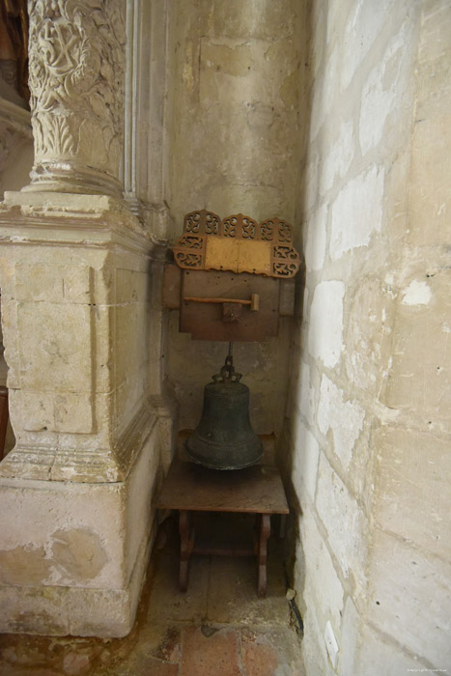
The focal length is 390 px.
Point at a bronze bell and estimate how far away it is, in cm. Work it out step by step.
Pixel: (225, 425)
Opposite edges: (223, 468), (229, 352)
Span in the image = sqrt((229 - 223)**2 + (468 - 352)**2) = 116 px
Real span ~ 51.7 cm
Depth = focal length * real span / span in the image = 390 * 51.7 / 116 = 173.8 cm
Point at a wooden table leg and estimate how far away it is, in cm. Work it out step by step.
Pixel: (263, 552)
Opposite edges: (261, 595), (265, 514)
Span in the image = sqrt((265 - 261)**2 + (595 - 514)**2) = 81 px
Real span ~ 34.1 cm
Depth = focal length * real span / span in the image = 390 * 34.1 / 81 = 164.2 cm
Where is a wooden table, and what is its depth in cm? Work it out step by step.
Pixel: (223, 498)
Opposite edges: (157, 497), (286, 514)
Span in the image = sqrt((286 - 157)**2 + (514 - 497)**2) = 130 px
Real span ~ 55.8 cm
Depth = focal length * real span / span in the image = 390 * 55.8 / 130 = 167.4 cm
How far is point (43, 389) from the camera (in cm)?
132.5
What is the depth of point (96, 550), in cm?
136.3
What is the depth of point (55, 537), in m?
1.36
